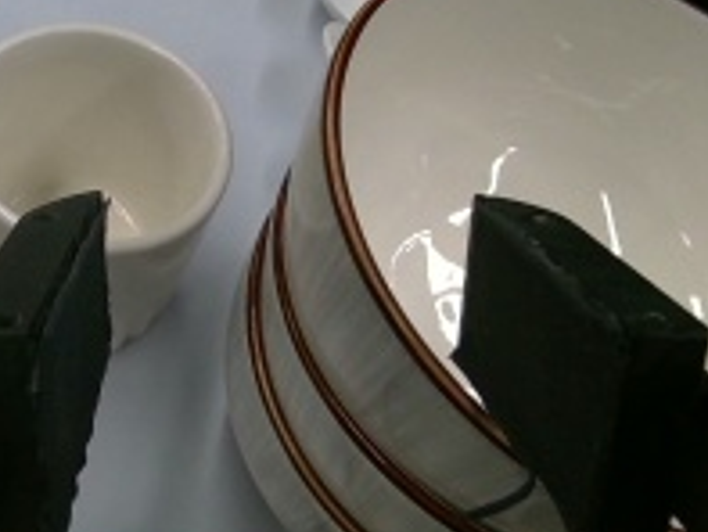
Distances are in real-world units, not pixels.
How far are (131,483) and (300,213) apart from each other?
0.105m

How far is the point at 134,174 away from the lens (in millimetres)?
210

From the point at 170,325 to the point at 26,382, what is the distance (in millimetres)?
156

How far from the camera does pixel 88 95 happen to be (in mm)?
188

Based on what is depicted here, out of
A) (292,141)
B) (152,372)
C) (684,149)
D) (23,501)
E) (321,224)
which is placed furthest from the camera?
(292,141)

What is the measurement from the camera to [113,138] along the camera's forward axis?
0.659 ft

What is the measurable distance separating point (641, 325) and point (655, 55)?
4.59 inches

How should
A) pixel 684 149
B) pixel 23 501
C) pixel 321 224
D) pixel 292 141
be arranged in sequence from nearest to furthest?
pixel 23 501
pixel 321 224
pixel 684 149
pixel 292 141

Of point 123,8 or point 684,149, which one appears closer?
point 684,149

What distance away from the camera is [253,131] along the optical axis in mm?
270

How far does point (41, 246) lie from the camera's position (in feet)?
0.274

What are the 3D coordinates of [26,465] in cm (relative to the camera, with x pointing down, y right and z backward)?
(1.9, -3.1, -7.0)

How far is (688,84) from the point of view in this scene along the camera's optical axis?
6.93 inches

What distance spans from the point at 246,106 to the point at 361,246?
0.578 feet

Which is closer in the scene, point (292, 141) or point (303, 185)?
point (303, 185)

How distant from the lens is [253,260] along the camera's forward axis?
0.167m

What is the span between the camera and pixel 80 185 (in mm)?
218

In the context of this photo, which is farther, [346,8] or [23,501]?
[346,8]

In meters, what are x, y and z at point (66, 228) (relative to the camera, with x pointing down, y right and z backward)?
(-0.004, -0.034, -0.088)

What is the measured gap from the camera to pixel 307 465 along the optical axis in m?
0.152

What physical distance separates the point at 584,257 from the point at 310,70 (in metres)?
0.222

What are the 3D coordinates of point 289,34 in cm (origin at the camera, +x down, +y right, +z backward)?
(-9.1, -2.6, -30.0)

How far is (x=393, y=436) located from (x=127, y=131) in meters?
0.116
